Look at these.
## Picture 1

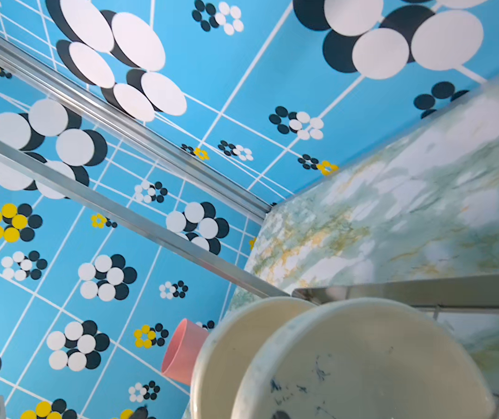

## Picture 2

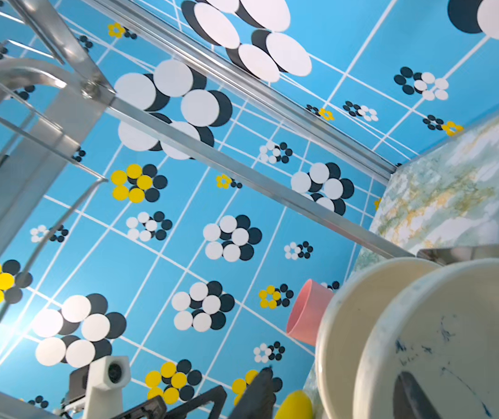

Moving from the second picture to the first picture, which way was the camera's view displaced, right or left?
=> right
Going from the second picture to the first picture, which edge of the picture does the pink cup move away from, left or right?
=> right
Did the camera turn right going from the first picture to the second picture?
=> no
